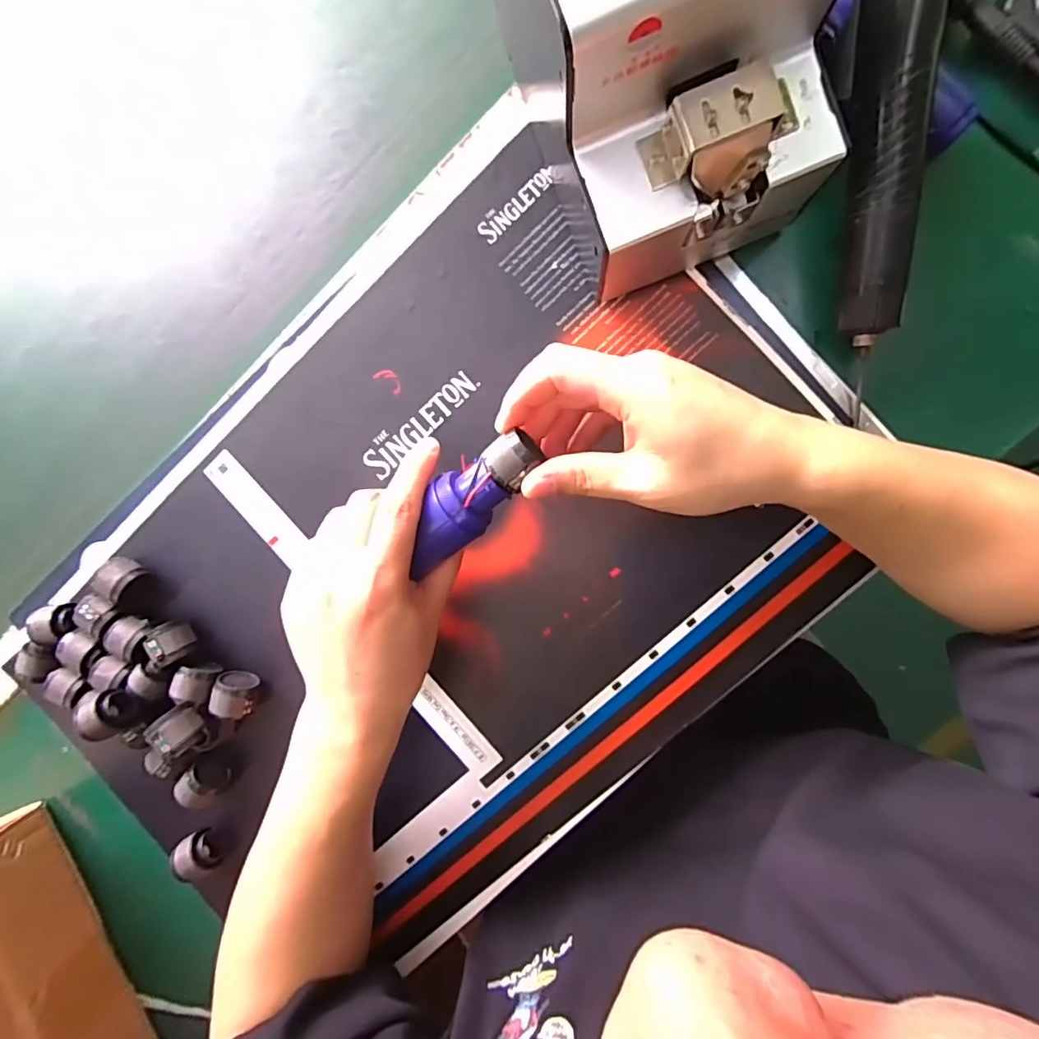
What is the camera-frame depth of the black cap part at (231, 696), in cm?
38.0
